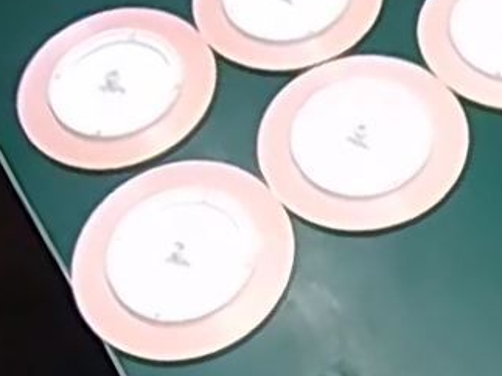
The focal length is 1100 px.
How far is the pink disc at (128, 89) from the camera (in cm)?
57.0
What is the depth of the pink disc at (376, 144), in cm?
54.1
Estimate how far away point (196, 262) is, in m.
0.510
